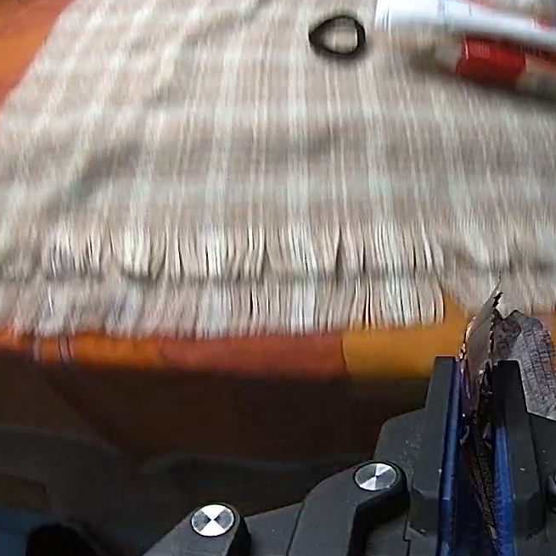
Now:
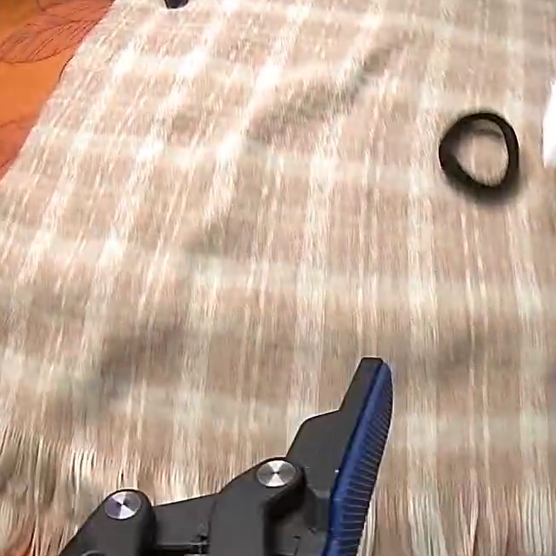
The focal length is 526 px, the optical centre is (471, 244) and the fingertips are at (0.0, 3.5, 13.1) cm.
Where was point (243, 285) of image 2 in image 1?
[179, 119]
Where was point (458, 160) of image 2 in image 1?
[322, 42]
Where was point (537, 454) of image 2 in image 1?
[383, 201]
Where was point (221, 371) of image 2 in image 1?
[164, 166]
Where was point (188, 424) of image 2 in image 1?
[139, 202]
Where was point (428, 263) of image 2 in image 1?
[301, 96]
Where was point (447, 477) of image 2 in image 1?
[316, 215]
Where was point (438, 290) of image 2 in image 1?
[307, 109]
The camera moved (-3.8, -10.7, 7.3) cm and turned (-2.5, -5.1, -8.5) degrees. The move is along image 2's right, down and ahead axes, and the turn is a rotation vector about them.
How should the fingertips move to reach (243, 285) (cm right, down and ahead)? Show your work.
In image 1: (179, 119)
Lens distortion: too large to triangulate
Depth ≈ 16.5 cm
Right of the camera ≈ -7.7 cm
Down from the camera ≈ 1.4 cm
From the fingertips = (right, down, depth) − fingertips = (-7.7, 1.4, 16.5) − (0.0, 3.5, 13.1) = (-7.7, -2.1, 3.4) cm
Would closing now pinch that exact spot? no
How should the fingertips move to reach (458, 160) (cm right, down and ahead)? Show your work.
In image 1: (322, 42)
Lens distortion: too large to triangulate
Depth ≈ 21.4 cm
Right of the camera = (x − centre x) × depth ÷ focal length = (458 − 471) × 21.4 ÷ 526 = -0.5 cm
Down from the camera = (y − centre y) × depth ÷ focal length = (160 − 244) × 21.4 ÷ 526 = -3.4 cm
From the fingertips = (right, down, depth) − fingertips = (-0.5, -3.4, 21.4) − (0.0, 3.5, 13.1) = (-0.5, -6.9, 8.3) cm
Would closing now pinch that exact spot? no
